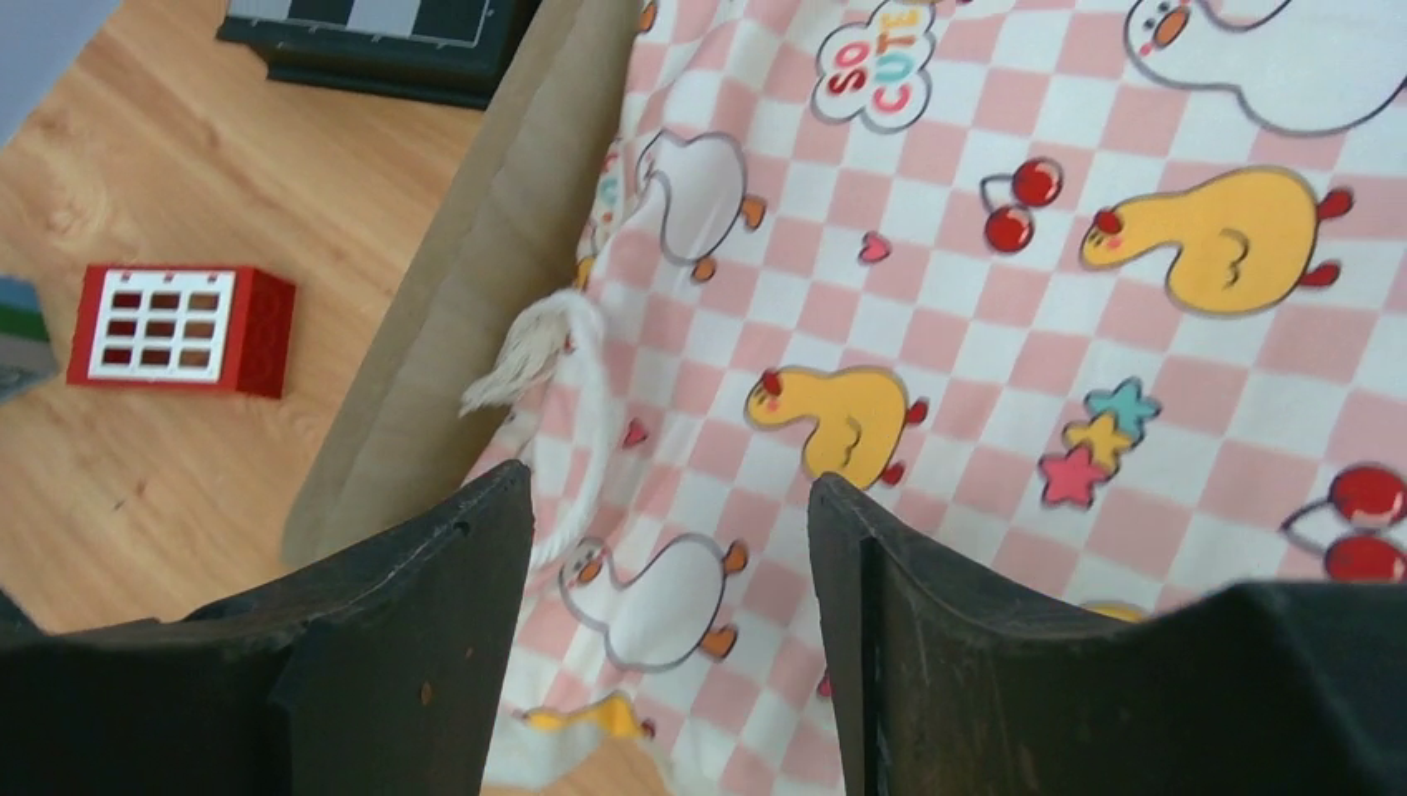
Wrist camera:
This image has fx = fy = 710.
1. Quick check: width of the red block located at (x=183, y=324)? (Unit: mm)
around 62 millimetres
